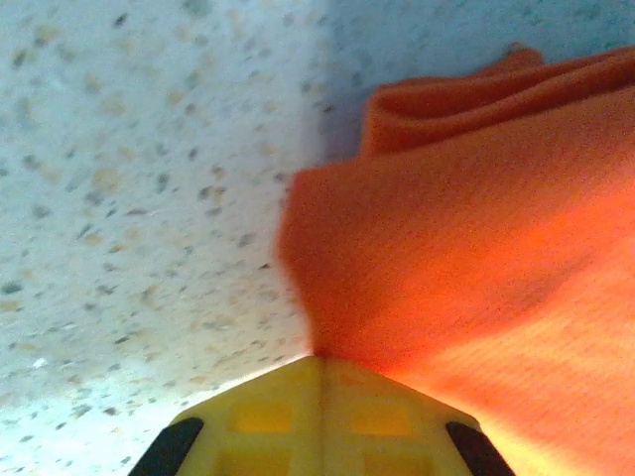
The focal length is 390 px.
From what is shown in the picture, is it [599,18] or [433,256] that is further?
[599,18]

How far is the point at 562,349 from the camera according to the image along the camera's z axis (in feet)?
0.28

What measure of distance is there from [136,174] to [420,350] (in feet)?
0.22

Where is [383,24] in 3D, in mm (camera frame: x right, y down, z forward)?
(13, -41, 74)

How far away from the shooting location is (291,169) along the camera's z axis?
0.258 feet

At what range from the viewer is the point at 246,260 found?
8.3 cm

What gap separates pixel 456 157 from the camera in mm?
70

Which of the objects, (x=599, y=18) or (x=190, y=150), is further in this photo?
(x=599, y=18)

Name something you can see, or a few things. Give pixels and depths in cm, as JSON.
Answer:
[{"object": "orange cloth", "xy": [476, 218], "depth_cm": 7.0}]

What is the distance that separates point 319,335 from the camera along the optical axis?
0.08m

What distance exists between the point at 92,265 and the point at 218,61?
0.04m

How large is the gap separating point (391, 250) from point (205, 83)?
1.75 inches

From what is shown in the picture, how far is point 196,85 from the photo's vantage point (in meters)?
0.07

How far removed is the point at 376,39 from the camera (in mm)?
75

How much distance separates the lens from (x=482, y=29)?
83 mm

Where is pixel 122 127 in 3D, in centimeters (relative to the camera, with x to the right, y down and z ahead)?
(-3.2, -1.8, 6.4)

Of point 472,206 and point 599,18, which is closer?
point 472,206

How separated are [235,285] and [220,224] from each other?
0.01 meters
